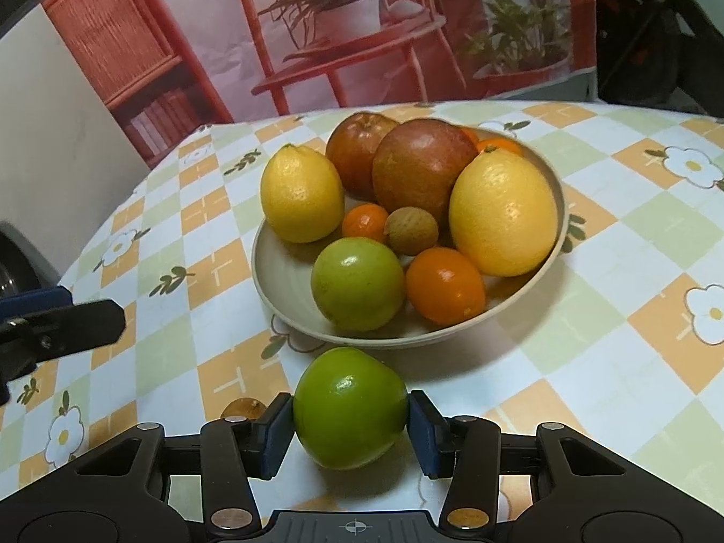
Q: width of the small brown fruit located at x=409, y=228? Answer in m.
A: 0.026 m.
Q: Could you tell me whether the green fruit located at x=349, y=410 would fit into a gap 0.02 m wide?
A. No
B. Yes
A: A
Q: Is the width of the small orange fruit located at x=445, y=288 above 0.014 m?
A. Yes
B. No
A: A
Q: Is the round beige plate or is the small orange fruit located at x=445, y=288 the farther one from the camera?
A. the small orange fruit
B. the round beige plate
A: B
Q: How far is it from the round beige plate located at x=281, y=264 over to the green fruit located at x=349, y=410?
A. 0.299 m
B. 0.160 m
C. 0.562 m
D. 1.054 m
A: B
